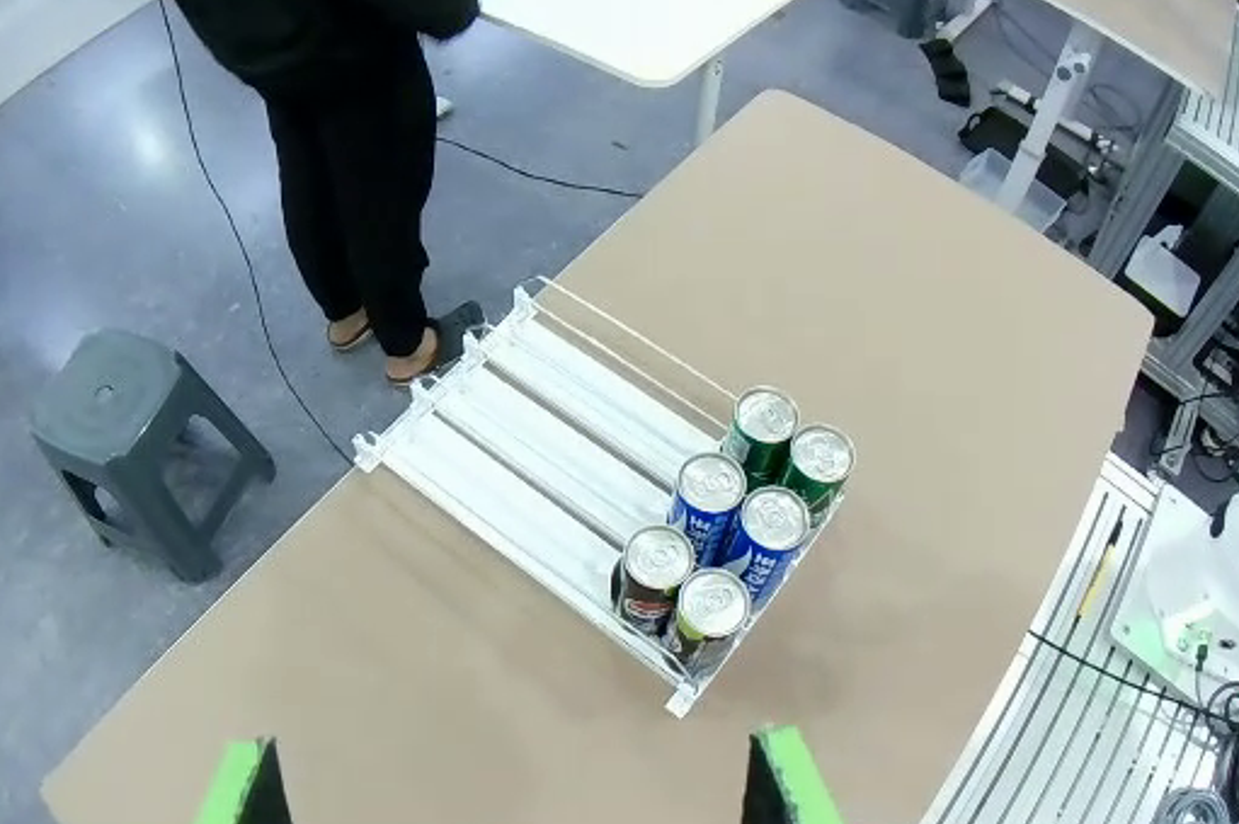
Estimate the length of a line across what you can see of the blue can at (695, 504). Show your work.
Physical size ~ 4.7 cm
Edge pixels: (674, 496), (733, 518)
Size in pixels = sqrt((733 - 674)**2 + (518 - 496)**2) = 63 px
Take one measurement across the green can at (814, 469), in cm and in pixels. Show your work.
Physical size ~ 6.1 cm
Edge pixels: (800, 498), (835, 429)
Size in pixels = sqrt((835 - 800)**2 + (498 - 429)**2) = 77 px
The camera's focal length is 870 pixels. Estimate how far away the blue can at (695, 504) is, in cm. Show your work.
Depth = focal length * physical size / size in pixels = 870 * 4.7 / 63 = 64.9 cm
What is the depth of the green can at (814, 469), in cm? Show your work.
Depth = focal length * physical size / size in pixels = 870 * 6.1 / 77 = 68.9 cm
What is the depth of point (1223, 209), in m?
1.685
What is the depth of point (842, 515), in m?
0.767
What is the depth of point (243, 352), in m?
2.002
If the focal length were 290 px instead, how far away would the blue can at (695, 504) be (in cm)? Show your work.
Depth = focal length * physical size / size in pixels = 290 * 4.7 / 63 = 21.6 cm
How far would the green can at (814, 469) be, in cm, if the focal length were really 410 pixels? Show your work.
Depth = focal length * physical size / size in pixels = 410 * 6.1 / 77 = 32.5 cm
